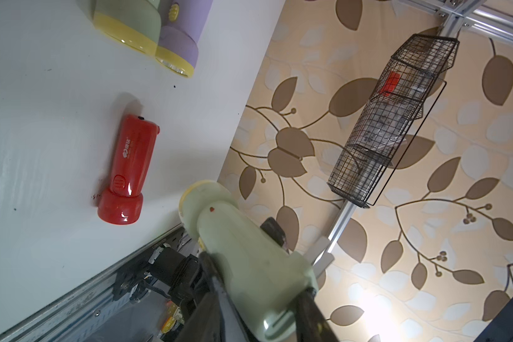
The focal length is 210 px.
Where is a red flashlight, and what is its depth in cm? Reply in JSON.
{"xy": [121, 202], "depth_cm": 24.6}
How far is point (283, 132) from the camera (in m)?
0.677
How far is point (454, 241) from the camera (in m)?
0.620
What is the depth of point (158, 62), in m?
0.249
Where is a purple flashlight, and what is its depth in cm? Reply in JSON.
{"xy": [177, 52], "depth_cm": 22.0}
